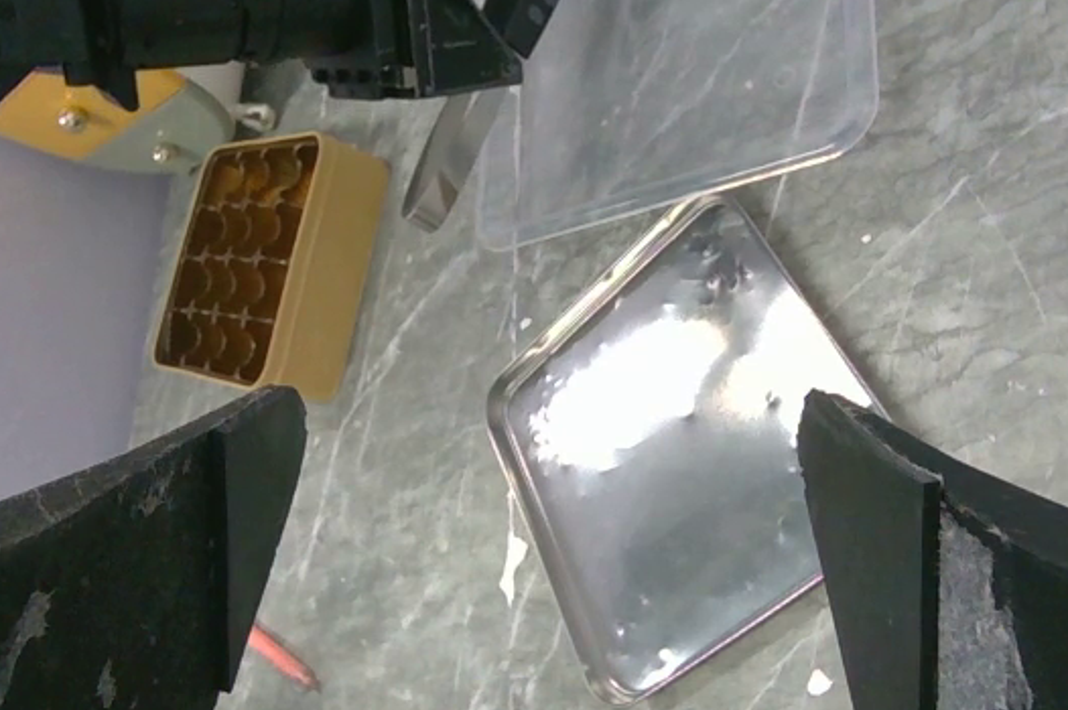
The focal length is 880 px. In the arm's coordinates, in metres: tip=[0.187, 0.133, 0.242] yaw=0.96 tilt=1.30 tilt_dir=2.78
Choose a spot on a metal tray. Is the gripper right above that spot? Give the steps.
Metal tray: pixel (646, 402)
Spot straight below the gripper: (1007, 516)
Error right in the picture ≈ -0.158 m
Error up in the picture ≈ 0.064 m
Picture right, in the arm's axes = (cos(yaw), sin(yaw)) = (cos(0.96), sin(0.96)) = (0.574, 0.819)
Picture up, in the arm's axes = (-sin(yaw), cos(yaw)) = (-0.819, 0.574)
Move = error right × picture right + error up × picture up = -0.158 × (0.574, 0.819) + 0.064 × (-0.819, 0.574) = (-0.143, -0.093) m
Target = tip + move = (0.187, 0.133) + (-0.143, -0.093) = (0.044, 0.040) m
Length of the move = √((-0.143)² + (-0.093)²) = 0.171 m
Lined up (within 0.02 m)? 0.171 ≥ 0.02, so no
